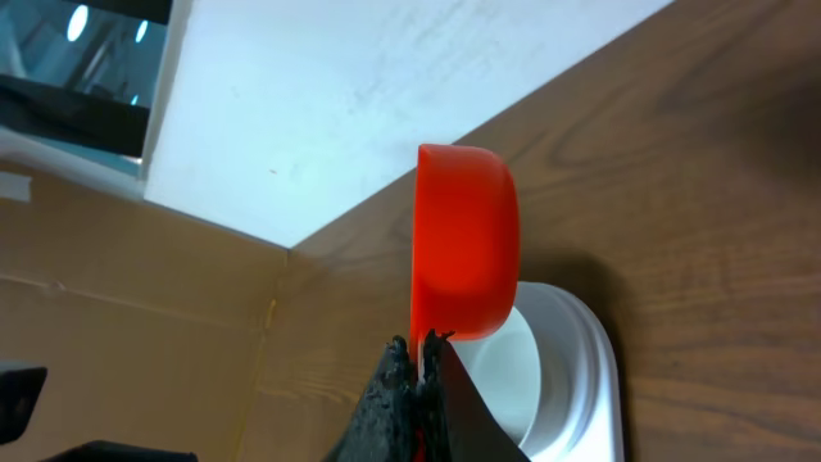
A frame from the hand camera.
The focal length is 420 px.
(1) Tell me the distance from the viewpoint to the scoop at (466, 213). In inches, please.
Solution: About 4.1 inches.
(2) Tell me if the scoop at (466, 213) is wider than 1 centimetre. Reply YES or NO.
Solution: YES.
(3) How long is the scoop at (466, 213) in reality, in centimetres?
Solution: About 5.1 centimetres.
